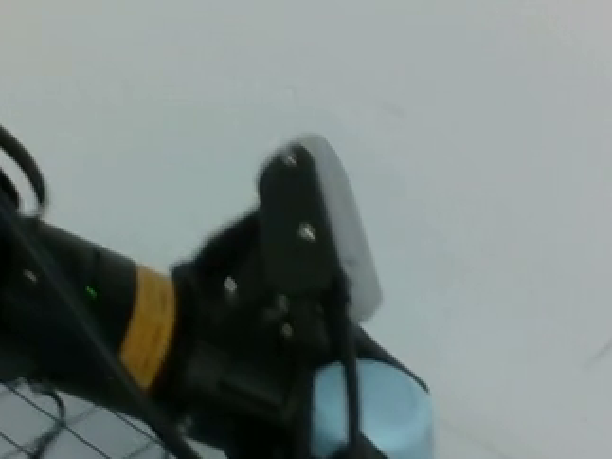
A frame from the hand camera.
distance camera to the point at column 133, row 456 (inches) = 25.1
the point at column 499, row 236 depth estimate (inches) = 23.0
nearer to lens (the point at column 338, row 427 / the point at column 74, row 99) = point at column 338, row 427
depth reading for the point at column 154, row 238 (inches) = 27.3
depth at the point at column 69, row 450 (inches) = 24.6
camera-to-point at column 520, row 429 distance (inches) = 24.3
